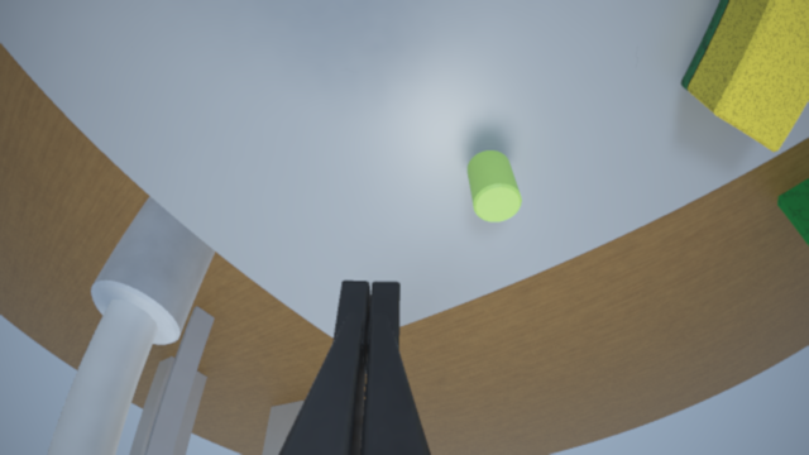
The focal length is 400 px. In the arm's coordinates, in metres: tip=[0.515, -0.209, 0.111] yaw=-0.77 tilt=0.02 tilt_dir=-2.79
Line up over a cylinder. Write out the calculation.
Cylinder: pixel (493, 186)
Spot straight below the gripper: (386, 152)
Offset right in the picture ~ 0.049 m
Offset up in the picture ~ 0.003 m
Picture right, in the arm's axes = (cos(yaw), sin(yaw)) = (cos(-0.77), sin(-0.77)) = (0.718, -0.696)
Picture up, in the arm's axes = (-sin(yaw), cos(yaw)) = (0.696, 0.718)
Move = offset right * picture right + offset up * picture up = 0.049 * (0.718, -0.696) + 0.003 * (0.696, 0.718) = (0.037, -0.032) m
Target = tip + move = (0.515, -0.209) + (0.037, -0.032) = (0.552, -0.241) m
Length of the move = sqrt(0.037**2 + (-0.032)**2) = 0.049 m
Lined up before moving (within 0.02 m)? 0.049 >= 0.02, so no
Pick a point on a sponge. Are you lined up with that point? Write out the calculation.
Sponge: pixel (755, 67)
Spot straight below the gripper: (386, 152)
Offset right in the picture ~ 0.162 m
Offset up in the picture ~ 0.080 m
Picture right, in the arm's axes = (cos(yaw), sin(yaw)) = (cos(-0.77), sin(-0.77)) = (0.718, -0.696)
Picture up, in the arm's axes = (-sin(yaw), cos(yaw)) = (0.696, 0.718)
Move = offset right * picture right + offset up * picture up = 0.162 * (0.718, -0.696) + 0.080 * (0.696, 0.718) = (0.172, -0.055) m
Target = tip + move = (0.515, -0.209) + (0.172, -0.055) = (0.687, -0.264) m
Length of the move = sqrt(0.172**2 + (-0.055)**2) = 0.181 m
Lined up (within 0.02 m)? 0.181 >= 0.02, so no
